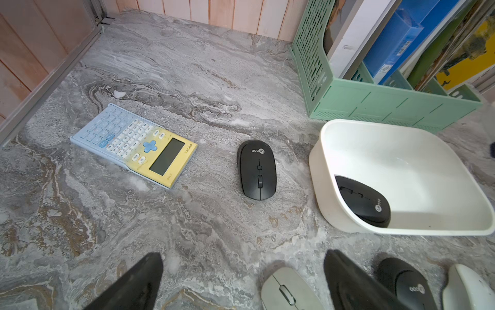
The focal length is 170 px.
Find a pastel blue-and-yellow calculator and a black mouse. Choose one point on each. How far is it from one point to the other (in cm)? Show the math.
Pastel blue-and-yellow calculator: at (119, 136), depth: about 25.8 cm
Black mouse: at (255, 154), depth: about 26.5 cm
Gap in the image plane: about 20.4 cm
Depth gap = 26.5 - 25.8 = 0.7 cm
Distance = sqrt(gap in the image plane^2 + depth gap^2) = sqrt(20.4^2 + 0.7^2) = 20.4 cm
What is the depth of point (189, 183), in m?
0.258
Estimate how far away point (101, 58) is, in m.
0.355
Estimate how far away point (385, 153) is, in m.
0.338
